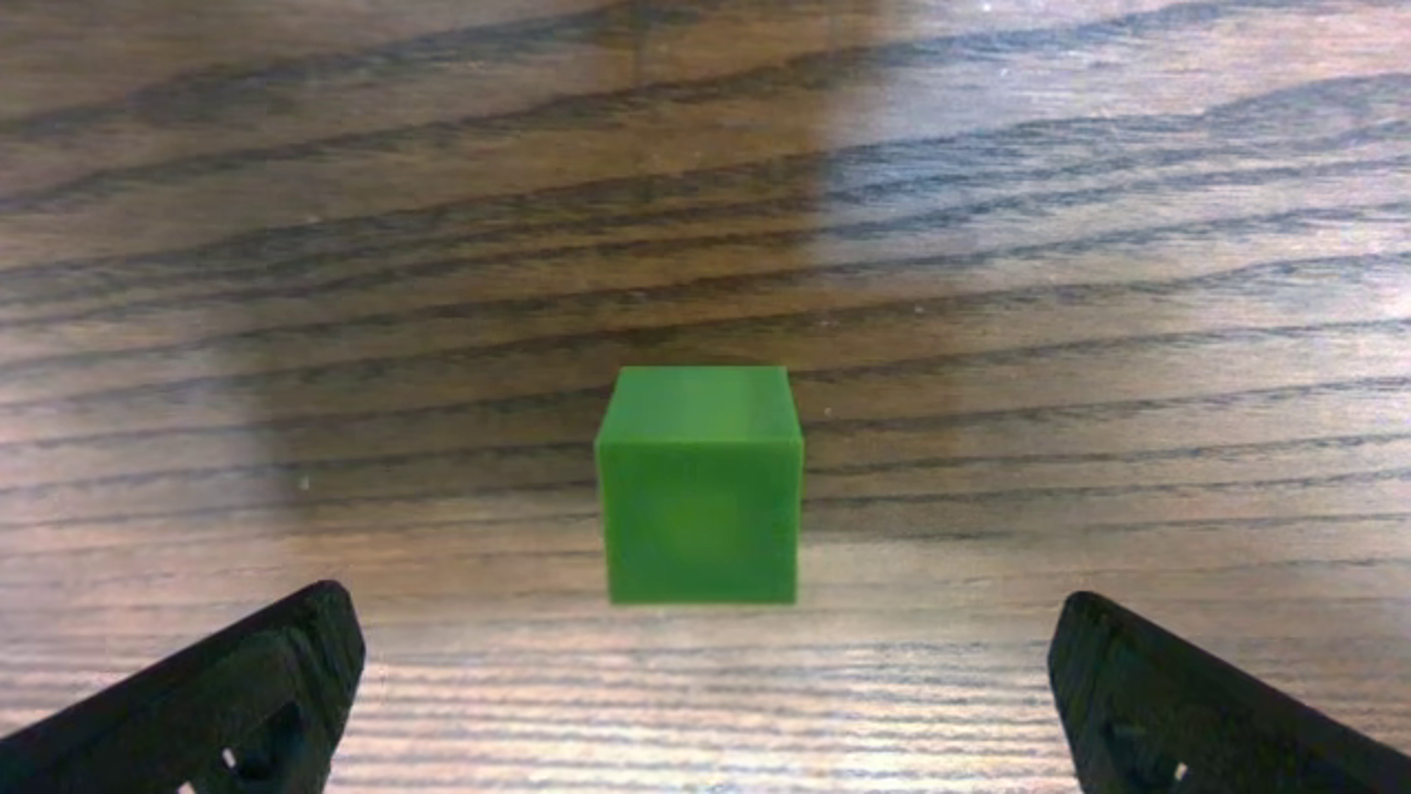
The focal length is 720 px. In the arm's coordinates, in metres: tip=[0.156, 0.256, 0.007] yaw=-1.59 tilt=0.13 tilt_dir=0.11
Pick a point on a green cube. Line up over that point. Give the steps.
Green cube: pixel (699, 514)
Going straight down, the gripper lands at: (708, 526)
Gap right in the picture ≈ -0.001 m
Gap up in the picture ≈ 0.018 m
Picture right, in the arm's axes = (cos(yaw), sin(yaw)) = (cos(-1.59), sin(-1.59)) = (-0.019, -1.000)
Picture up, in the arm's axes = (-sin(yaw), cos(yaw)) = (1.000, -0.019)
Move = gap right × picture right + gap up × picture up = -0.001 × (-0.019, -1.000) + 0.018 × (1.000, -0.019) = (0.018, 0.001) m
Target = tip + move = (0.156, 0.256) + (0.018, 0.001) = (0.174, 0.257) m
Distance to move = √(0.018² + 0.001²) = 0.018 m
Lined up before moving (within 0.02 m)? 0.018 < 0.02, so yes
